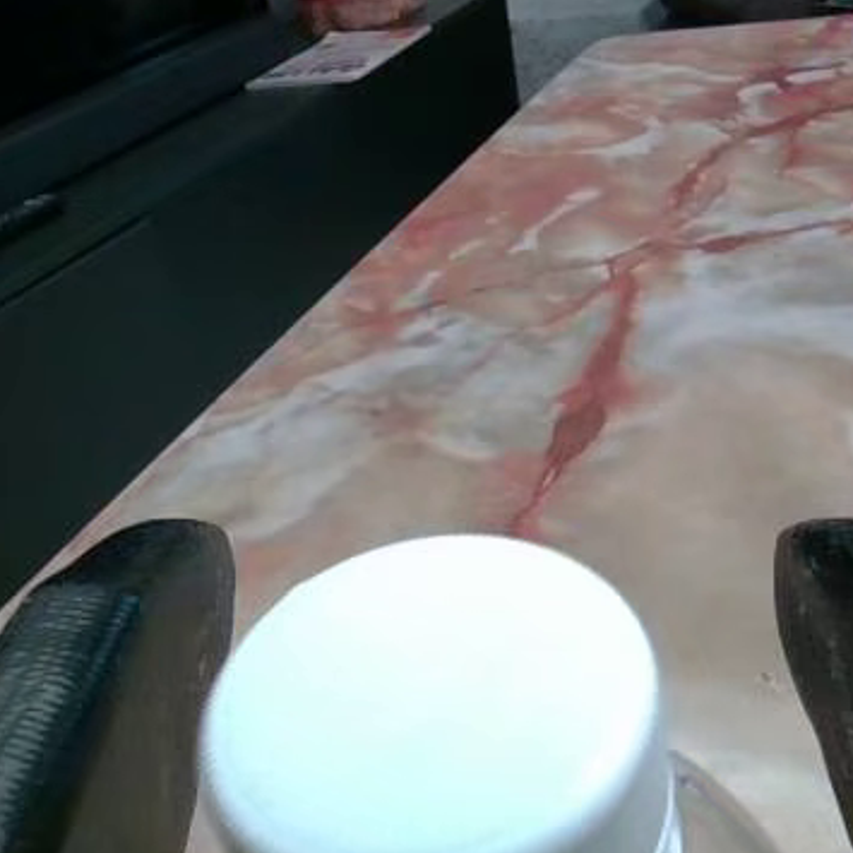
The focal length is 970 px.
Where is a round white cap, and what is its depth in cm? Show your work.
Location: (440, 782)
Opposite edges: (217, 818), (664, 754)
Size in the image = √((664 − 217)² + (818 − 754)²) = 452 px
Physical size ≈ 3.0 cm
Depth = focal length × physical size / size in the image = 970 × 3.0 / 452 = 6.4 cm
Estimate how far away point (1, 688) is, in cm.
6.4
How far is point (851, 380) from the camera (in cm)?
30.5
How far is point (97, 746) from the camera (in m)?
0.063
